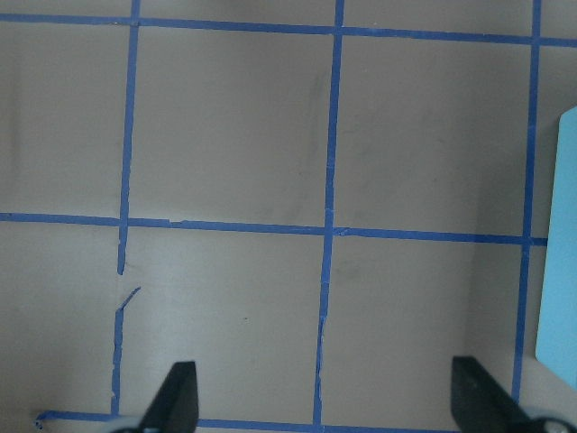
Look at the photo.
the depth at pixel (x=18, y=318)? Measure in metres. 0.506m
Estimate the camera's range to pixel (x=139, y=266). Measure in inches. 19.9in
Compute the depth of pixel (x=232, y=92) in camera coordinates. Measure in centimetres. 50.0cm
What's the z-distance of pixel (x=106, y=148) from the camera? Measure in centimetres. 50.2cm
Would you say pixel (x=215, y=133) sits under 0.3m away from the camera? no
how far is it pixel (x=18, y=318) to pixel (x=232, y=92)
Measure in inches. 14.9in
